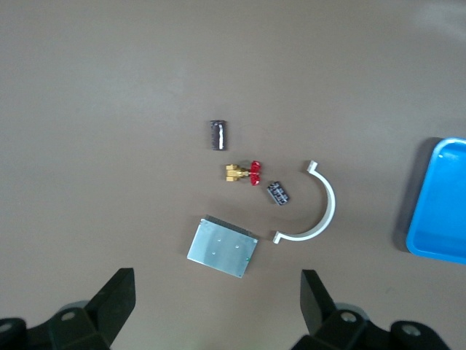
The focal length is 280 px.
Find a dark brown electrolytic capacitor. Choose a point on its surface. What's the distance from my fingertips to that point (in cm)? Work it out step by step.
Where the fingertips would meet: at (217, 284), depth ≈ 16.4 cm
Dark brown electrolytic capacitor: at (217, 125), depth ≈ 59.2 cm
Ahead = object depth − fingertip depth = 59.2 − 16.4 = 42.8 cm
Right of the fingertips ≈ -2.7 cm
Down from the fingertips ≈ -17.2 cm
Distance = √(ahead² + right² + down²) = √(42.8² + (-2.7)² + (-17.2)²) = 46.2 cm
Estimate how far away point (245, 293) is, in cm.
67.3
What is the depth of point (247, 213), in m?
0.64
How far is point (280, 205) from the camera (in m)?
0.61
